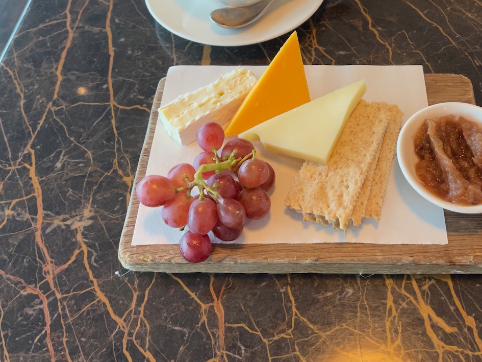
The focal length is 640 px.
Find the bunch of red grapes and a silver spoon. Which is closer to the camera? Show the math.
Bunch of red grapes: pixel (210, 192), depth ≈ 37.9 cm
Silver spoon: pixel (261, 6), depth ≈ 50.5 cm
Comparison: 37.9 < 50.5
Closer: bunch of red grapes
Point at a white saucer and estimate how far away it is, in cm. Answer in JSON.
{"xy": [196, 11], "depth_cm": 51.1}
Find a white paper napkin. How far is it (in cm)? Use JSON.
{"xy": [283, 219], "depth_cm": 40.5}
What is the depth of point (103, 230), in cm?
41.7
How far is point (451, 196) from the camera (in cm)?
39.2
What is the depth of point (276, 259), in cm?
38.9
